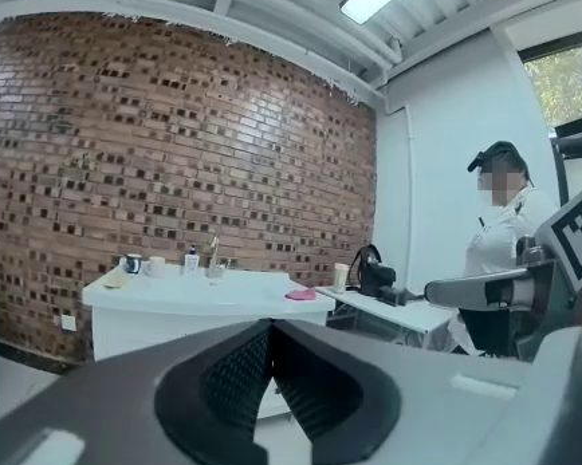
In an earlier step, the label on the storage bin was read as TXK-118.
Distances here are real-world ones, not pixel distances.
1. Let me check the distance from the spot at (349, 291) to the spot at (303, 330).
1.40 m
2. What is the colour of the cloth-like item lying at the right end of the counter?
Bright pink
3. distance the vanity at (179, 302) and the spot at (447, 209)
1.70 m
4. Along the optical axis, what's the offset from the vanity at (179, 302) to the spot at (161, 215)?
0.38 m
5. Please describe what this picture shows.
The picture shows a room with a brick wall, a white counter holding several small items, a side table with a dark bag, and a person standing on the right, with a dark gripper in the foreground.
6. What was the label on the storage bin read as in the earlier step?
TXK-118
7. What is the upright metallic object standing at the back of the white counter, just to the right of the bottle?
It is a faucet.
